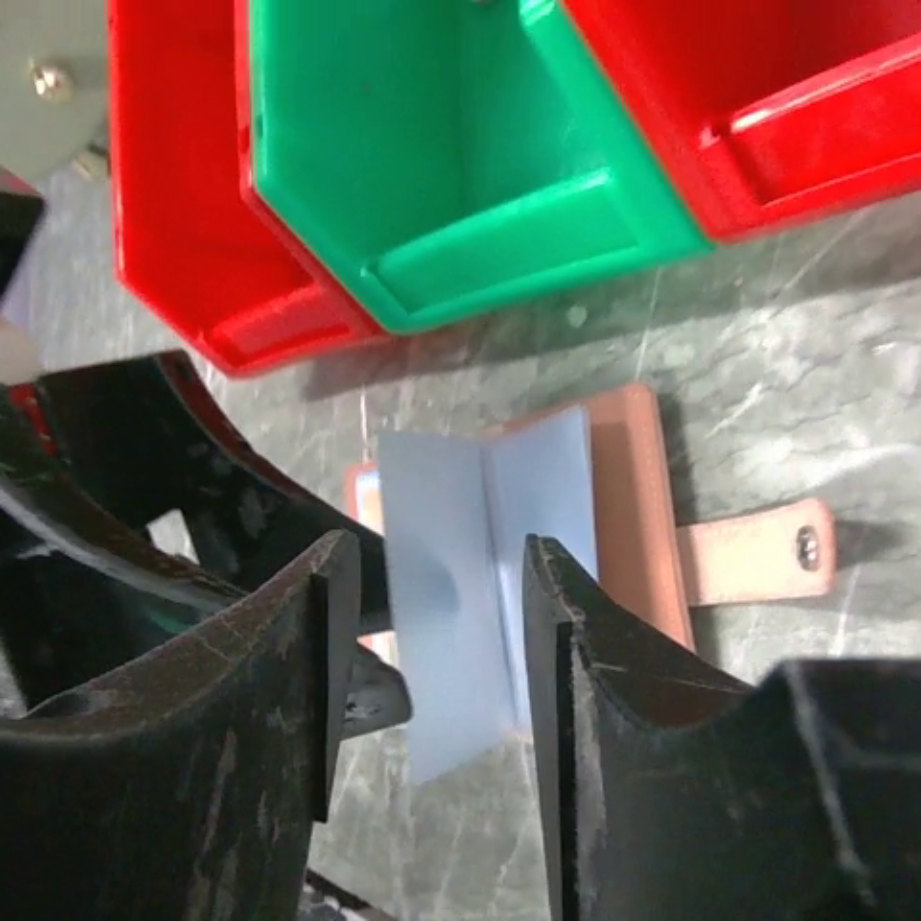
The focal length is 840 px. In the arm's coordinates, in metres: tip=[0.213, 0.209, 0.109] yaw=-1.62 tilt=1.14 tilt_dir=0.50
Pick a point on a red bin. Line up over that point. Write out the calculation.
Red bin: at (814, 104)
Going straight down, the gripper lands at: (739, 534)
Gap right in the image ≈ 0.043 m
Gap up in the image ≈ 0.084 m
Image right, in the arm's axes = (cos(yaw), sin(yaw)) = (cos(-1.62), sin(-1.62)) = (-0.049, -0.999)
Image up, in the arm's axes = (-sin(yaw), cos(yaw)) = (0.999, -0.049)
Move = gap right × image right + gap up × image up = 0.043 × (-0.049, -0.999) + 0.084 × (0.999, -0.049) = (0.082, -0.047) m
Goal = tip + move = (0.213, 0.209) + (0.082, -0.047) = (0.295, 0.162) m
Length of the move = √(0.082² + (-0.047)²) = 0.095 m
Already lined up (within 0.02 m)? 0.095 ≥ 0.02, so no
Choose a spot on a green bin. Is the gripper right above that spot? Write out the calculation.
Green bin: at (459, 173)
Going straight down, the gripper lands at: (739, 534)
Gap right in the image ≈ -0.103 m
Gap up in the image ≈ 0.120 m
Image right, in the arm's axes = (cos(yaw), sin(yaw)) = (cos(-1.62), sin(-1.62)) = (-0.049, -0.999)
Image up, in the arm's axes = (-sin(yaw), cos(yaw)) = (0.999, -0.049)
Move = gap right × image right + gap up × image up = -0.103 × (-0.049, -0.999) + 0.120 × (0.999, -0.049) = (0.125, 0.097) m
Goal = tip + move = (0.213, 0.209) + (0.125, 0.097) = (0.338, 0.306) m
Length of the move = √(0.125² + 0.097²) = 0.158 m
Lined up (within 0.02 m)? 0.158 ≥ 0.02, so no
